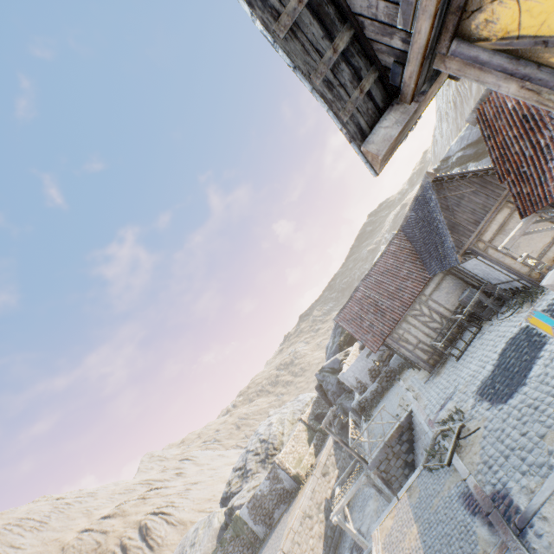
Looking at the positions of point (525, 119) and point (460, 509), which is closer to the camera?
point (525, 119)

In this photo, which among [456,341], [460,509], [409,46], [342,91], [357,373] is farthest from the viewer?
[357,373]

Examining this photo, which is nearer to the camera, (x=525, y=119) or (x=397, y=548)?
(x=525, y=119)

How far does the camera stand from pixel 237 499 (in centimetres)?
2919

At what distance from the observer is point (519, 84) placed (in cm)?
235

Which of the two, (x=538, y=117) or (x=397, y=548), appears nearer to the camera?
(x=538, y=117)

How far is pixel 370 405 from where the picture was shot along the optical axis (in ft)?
70.0

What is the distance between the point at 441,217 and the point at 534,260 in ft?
14.9

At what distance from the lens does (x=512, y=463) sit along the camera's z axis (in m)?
6.88

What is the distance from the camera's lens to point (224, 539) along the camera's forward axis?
25.4 m

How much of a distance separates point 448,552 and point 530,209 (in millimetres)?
9119

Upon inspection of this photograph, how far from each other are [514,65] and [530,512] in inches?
322

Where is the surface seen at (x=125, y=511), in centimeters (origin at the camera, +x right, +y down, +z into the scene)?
(-3174, 4892, 5788)

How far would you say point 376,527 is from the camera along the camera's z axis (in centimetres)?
1041

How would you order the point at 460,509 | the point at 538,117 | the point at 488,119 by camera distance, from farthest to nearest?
the point at 488,119
the point at 460,509
the point at 538,117

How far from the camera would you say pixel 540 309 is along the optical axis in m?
10.0

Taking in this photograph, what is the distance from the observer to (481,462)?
7812 mm

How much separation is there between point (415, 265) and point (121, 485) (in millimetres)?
101113

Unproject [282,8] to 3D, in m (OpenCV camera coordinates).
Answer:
(0.05, -2.15, 2.22)

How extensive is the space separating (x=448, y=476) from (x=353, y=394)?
827 inches

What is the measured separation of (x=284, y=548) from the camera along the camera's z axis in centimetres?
1852

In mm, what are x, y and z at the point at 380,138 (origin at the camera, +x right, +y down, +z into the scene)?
(1074, -1442, 2875)

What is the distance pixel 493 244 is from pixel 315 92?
40.9 feet
